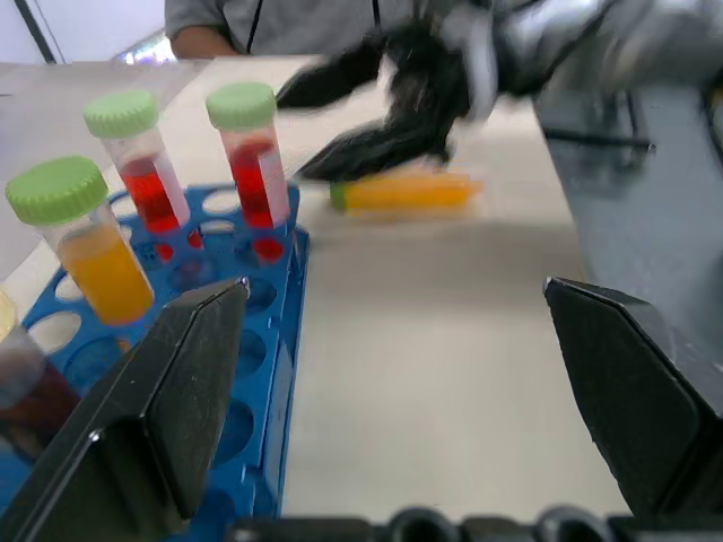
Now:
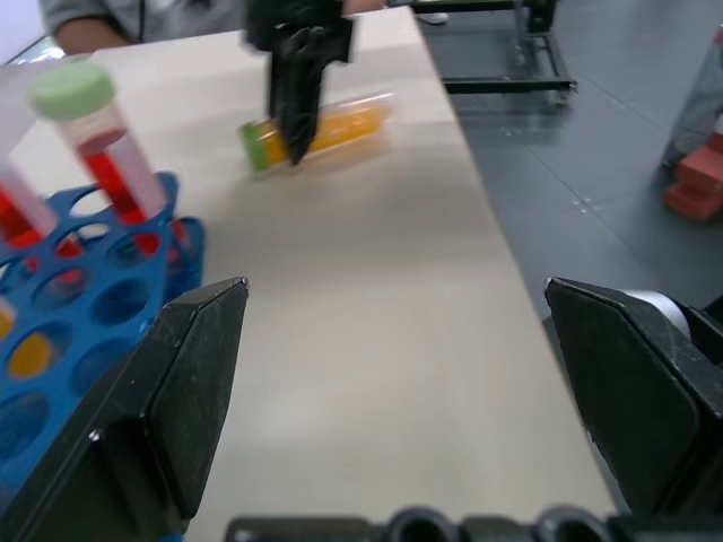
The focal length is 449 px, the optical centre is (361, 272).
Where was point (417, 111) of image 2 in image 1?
[517, 158]
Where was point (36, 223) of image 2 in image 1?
[178, 212]
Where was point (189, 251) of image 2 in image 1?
[298, 261]
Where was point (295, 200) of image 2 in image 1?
[396, 226]
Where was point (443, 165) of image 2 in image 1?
[541, 215]
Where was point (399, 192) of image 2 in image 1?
[497, 235]
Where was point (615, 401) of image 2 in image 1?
on the gripper
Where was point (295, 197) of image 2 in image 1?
[396, 223]
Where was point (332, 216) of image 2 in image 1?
[431, 247]
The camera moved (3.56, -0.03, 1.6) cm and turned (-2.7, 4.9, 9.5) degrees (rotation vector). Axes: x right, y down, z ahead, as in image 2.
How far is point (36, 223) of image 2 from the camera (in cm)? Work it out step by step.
In image 1: (178, 212)
Lens distortion: small
Corrected for the turn = (178, 212) rotated by (2.7, -4.9, -9.5) degrees = (121, 223)
Shift in x = 121 - 36 = 85 px
Pixels from centre = 121 - 361 = -240 px
Depth = (focal length * move right - pixels from centre * move ahead) / shift = (449 * 3.56 - (-240) * 1.6) / 85 = (1598.44 - (-384)) / 85 = 1982.44 / 85 = 23.3 cm
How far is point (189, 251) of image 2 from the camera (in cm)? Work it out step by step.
In image 1: (298, 261)
Lens distortion: small
Corrected for the turn = (298, 261) rotated by (2.7, -4.9, -9.5) degrees = (256, 253)
Shift in x = 256 - 189 = 67 px
Pixels from centre = 256 - 361 = -105 px
Depth = (focal length * move right - pixels from centre * move ahead) / shift = (449 * 3.56 - (-105) * 1.6) / 67 = (1598.44 - (-168)) / 67 = 1766.44 / 67 = 26.4 cm
